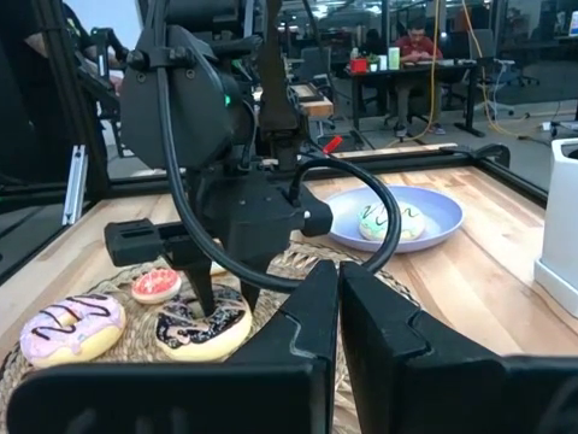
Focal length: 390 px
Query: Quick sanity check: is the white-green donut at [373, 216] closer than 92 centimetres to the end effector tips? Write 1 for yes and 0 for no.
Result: 1
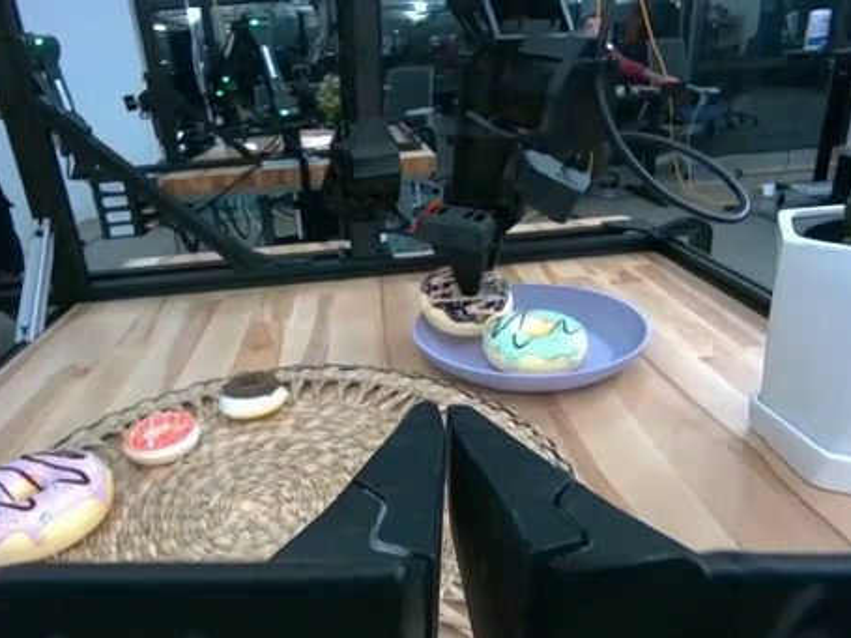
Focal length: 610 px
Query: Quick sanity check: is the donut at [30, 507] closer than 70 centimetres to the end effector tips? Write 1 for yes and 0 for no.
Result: 1
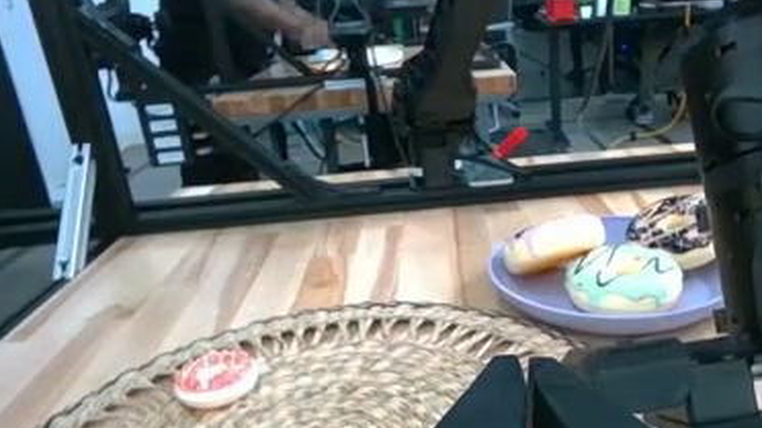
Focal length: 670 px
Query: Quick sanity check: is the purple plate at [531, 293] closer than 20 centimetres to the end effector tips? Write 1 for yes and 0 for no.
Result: 0
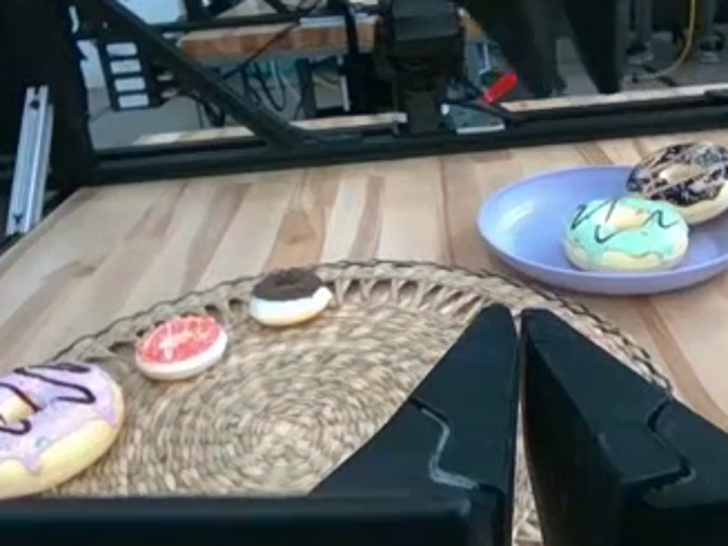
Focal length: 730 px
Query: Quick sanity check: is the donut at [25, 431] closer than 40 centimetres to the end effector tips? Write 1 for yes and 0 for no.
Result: 1
